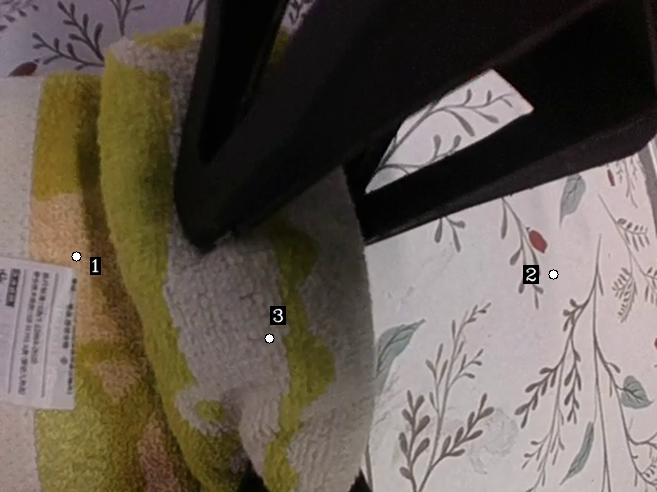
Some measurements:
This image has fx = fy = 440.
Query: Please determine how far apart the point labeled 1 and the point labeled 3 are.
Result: 5.5 centimeters.
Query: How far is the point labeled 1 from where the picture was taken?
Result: 9.2 centimeters.
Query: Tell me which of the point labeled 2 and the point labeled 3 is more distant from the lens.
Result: The point labeled 2.
